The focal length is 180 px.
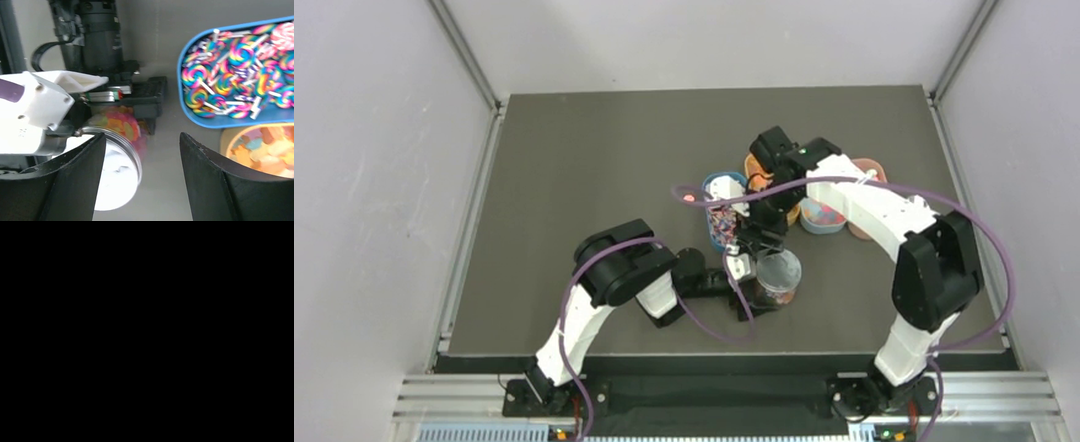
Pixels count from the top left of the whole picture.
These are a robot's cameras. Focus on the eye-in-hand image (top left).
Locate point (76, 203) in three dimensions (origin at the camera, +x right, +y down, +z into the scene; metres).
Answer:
(-0.034, 0.044, 0.086)

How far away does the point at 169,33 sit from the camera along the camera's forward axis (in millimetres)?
211

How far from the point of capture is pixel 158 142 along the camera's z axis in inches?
10.31

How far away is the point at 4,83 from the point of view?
0.066 meters

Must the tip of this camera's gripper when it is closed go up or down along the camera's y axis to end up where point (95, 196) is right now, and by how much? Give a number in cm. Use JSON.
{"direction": "down", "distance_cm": 3.6}

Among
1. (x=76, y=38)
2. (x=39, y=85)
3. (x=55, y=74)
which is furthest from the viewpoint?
(x=76, y=38)

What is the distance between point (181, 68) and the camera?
202mm

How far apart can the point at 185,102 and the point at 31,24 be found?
0.221 meters

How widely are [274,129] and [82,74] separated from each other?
22.6 centimetres

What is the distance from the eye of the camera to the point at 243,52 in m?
0.185

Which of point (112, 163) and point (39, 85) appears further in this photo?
point (112, 163)

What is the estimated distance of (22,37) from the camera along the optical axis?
0.237m

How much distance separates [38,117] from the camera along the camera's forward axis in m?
0.074

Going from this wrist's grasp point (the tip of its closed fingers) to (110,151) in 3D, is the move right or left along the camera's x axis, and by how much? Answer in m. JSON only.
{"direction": "left", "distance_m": 0.028}

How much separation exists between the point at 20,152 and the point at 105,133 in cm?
7.5

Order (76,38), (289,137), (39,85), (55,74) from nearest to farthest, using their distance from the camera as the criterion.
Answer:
(39,85) → (55,74) → (76,38) → (289,137)

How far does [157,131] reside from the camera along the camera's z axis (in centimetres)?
25.6

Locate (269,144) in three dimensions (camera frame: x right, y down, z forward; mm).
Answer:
(156, 42, 227)

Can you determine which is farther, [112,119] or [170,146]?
[170,146]

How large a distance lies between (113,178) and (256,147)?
18.5 cm

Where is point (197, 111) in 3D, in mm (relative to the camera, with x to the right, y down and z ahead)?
(59, 0, 212)

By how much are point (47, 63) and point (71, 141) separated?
0.465ft

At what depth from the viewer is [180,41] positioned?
0.212m

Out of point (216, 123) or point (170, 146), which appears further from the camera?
point (170, 146)

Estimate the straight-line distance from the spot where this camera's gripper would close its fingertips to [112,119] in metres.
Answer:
0.054

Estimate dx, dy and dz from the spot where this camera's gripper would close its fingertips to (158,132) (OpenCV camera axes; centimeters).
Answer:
(2.0, 0.9, 10.7)

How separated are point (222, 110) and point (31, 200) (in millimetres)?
208
